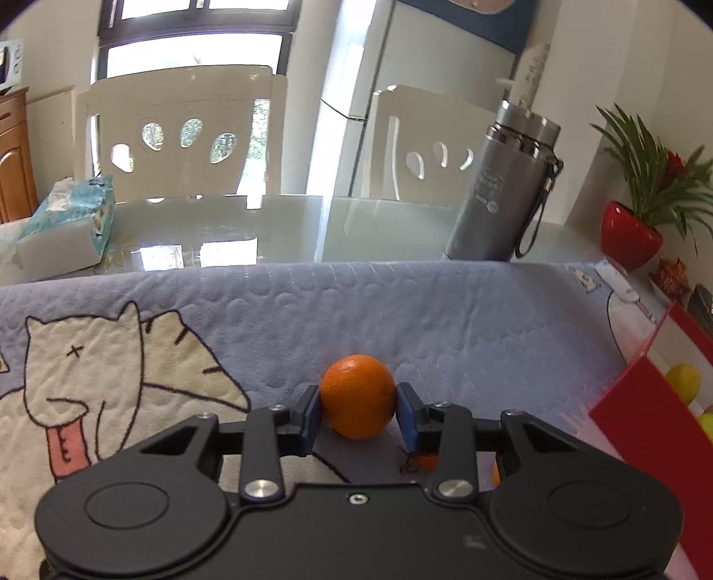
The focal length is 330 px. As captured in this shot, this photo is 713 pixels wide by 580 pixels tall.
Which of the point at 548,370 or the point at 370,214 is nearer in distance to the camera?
the point at 548,370

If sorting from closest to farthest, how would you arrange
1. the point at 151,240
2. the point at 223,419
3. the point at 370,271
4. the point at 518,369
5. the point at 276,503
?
the point at 276,503 < the point at 223,419 < the point at 518,369 < the point at 370,271 < the point at 151,240

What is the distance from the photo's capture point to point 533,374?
0.215 metres

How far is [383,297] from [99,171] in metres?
0.506

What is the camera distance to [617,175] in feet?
1.816

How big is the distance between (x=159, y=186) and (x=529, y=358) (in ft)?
1.795

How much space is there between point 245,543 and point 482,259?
34.1 centimetres

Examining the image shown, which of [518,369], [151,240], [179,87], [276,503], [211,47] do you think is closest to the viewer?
[276,503]

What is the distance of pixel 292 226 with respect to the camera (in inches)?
13.79

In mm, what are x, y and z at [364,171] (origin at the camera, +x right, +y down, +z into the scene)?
(11, -247, 552)

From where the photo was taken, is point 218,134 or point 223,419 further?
point 218,134

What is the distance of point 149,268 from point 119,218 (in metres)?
0.129

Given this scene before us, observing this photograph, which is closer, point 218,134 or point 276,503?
point 276,503

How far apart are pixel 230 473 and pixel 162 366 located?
0.071m

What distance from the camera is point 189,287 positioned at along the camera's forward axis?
19.7cm

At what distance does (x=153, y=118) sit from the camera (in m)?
0.380

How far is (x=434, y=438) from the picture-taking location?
9.7 cm

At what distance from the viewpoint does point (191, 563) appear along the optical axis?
0.038 metres

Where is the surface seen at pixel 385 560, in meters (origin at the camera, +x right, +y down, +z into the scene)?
(0.004, 0.041, 0.043)

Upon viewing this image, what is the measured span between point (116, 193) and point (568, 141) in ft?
3.002

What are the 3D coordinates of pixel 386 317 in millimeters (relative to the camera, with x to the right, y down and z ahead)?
(19, 4, 222)

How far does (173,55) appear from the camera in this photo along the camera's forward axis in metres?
1.066

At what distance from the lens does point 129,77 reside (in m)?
0.324
